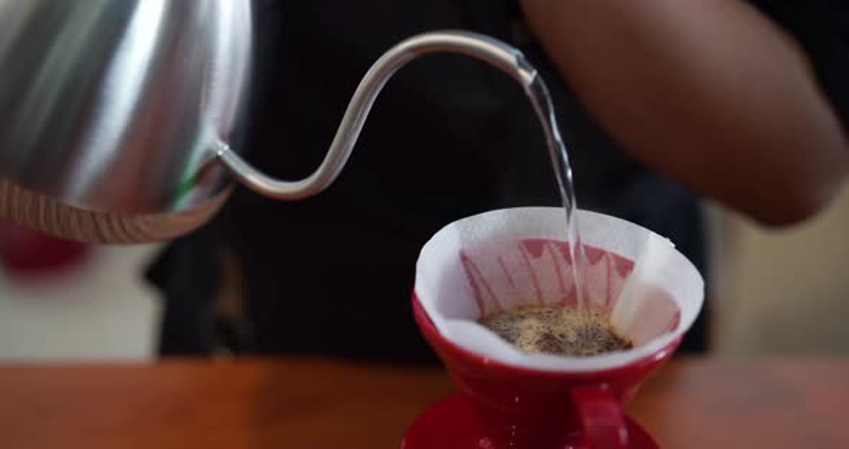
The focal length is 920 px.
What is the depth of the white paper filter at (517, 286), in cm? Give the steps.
Endpoints: (413, 283), (703, 303)
Actual size ≈ 11.9 cm
Size in the image = √((703 - 413)² + (303 - 283)²) = 291 px
Depth = focal length × actual size / size in the image = 920 × 11.9 / 291 = 37.6 cm
